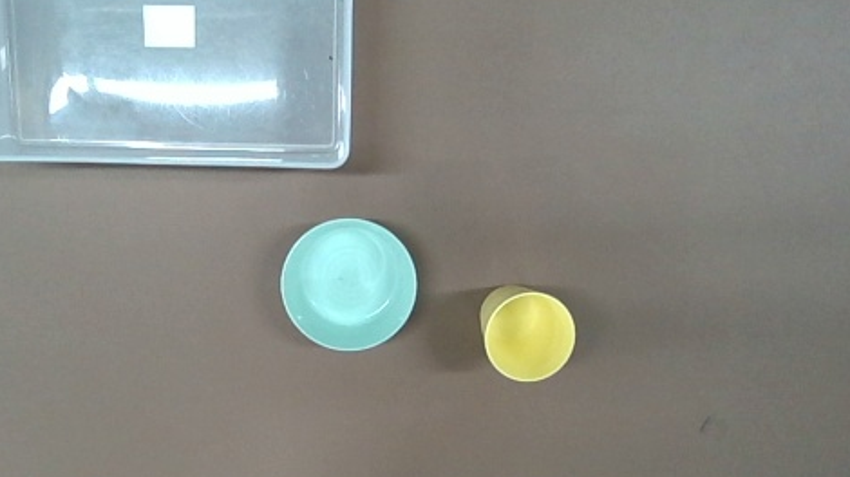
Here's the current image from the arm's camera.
So if the mint-green bowl near 348,273 were to go to where the yellow cup near 528,327 is, what's that move in the camera's left/right, up/down and forward/back? Use meters. Round it. Use signs: + is right and up and forward. Answer in JSON. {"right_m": 0.17, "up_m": -0.05, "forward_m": -0.02}
So the gripper opens to 0.3 m. Is the mint-green bowl near 348,273 too wide for it? Answer in JSON. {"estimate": false}
